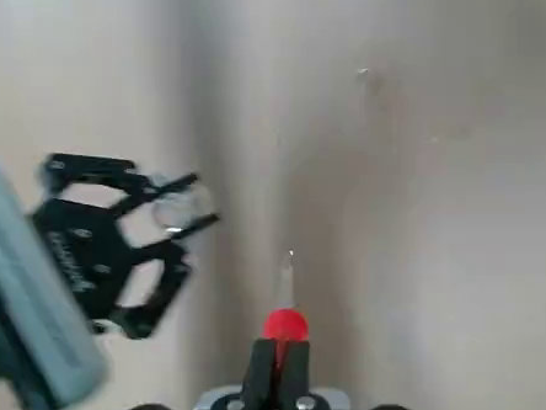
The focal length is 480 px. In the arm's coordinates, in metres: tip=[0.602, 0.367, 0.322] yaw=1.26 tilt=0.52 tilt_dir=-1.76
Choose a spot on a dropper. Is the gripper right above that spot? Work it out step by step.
Dropper: pixel (285, 326)
Spot straight below the gripper: (475, 201)
Gap right in the image ≈ -0.004 m
Gap up in the image ≈ 0.009 m, ignoring height (the point only appears below the landing spot because of the viewpoint)
Image right, in the arm's axes = (cos(yaw), sin(yaw)) = (cos(1.26), sin(1.26)) = (0.306, 0.952)
Image up, in the arm's axes = (-sin(yaw), cos(yaw)) = (-0.952, 0.306)
Move = gap right · image right + gap up · image up = -0.004 · (0.306, 0.952) + 0.009 · (-0.952, 0.306) = (-0.010, -0.001) m
Target = tip + move = (0.602, 0.367) + (-0.010, -0.001) = (0.592, 0.366) m
Distance to move = √((-0.010)² + (-0.001)²) = 0.010 m
Lined up (within 0.02 m)? 0.010 < 0.02, so yes
